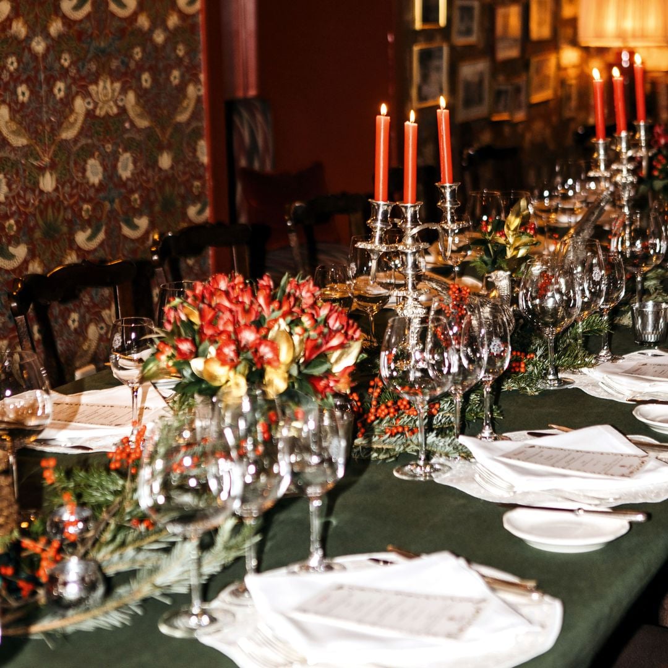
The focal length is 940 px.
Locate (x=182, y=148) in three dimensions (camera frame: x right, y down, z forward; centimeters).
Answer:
(-63, -77, 388)

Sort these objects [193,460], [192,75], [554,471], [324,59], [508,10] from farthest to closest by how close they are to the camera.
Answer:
[508,10]
[324,59]
[192,75]
[554,471]
[193,460]

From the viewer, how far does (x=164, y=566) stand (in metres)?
1.00

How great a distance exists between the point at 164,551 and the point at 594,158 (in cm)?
207

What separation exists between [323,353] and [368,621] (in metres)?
0.46

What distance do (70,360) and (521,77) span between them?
4.36 m

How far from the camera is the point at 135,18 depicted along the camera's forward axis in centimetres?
355

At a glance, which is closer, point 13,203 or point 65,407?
point 65,407

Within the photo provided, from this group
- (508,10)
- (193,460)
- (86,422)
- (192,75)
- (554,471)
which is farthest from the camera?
(508,10)

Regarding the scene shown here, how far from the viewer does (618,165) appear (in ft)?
8.90

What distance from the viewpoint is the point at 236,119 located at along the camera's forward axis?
4.53 m

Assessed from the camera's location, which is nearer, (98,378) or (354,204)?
(98,378)

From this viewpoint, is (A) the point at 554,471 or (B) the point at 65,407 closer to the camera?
(A) the point at 554,471

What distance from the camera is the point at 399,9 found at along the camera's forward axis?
5281 millimetres

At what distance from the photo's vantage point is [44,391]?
1.36m

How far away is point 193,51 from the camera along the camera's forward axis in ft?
12.7

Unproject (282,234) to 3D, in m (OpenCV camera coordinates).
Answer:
(-0.26, -0.50, 4.72)

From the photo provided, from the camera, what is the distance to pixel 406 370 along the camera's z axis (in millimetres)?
1335

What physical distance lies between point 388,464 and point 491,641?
529 mm

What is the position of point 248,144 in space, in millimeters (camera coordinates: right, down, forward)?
(-418, -926, 4578)

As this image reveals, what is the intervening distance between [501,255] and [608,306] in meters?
0.25

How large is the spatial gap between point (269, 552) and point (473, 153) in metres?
3.65

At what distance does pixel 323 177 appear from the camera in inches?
191
